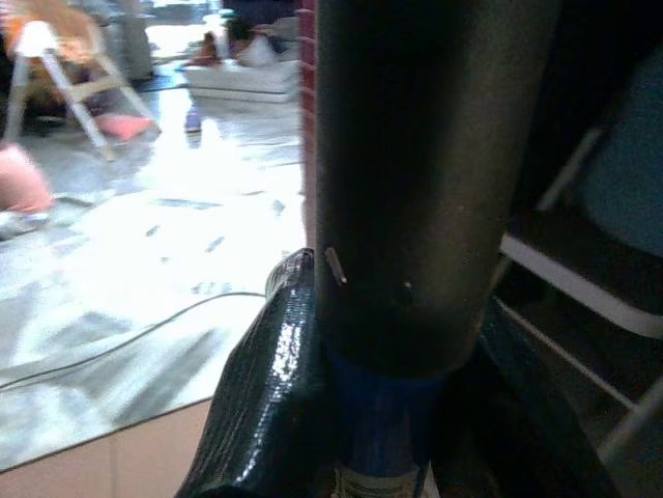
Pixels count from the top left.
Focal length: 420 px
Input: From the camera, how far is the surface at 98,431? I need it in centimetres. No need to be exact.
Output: That's 98 cm.
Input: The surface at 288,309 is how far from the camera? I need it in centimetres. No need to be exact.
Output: It's roughly 7 cm from the lens.
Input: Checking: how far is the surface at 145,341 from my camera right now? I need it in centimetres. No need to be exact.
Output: It's roughly 120 cm from the lens.
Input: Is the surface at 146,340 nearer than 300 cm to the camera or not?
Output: yep
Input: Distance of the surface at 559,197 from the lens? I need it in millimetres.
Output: Looks like 1010 mm.
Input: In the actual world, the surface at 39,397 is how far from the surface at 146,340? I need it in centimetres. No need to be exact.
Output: Just about 27 cm.
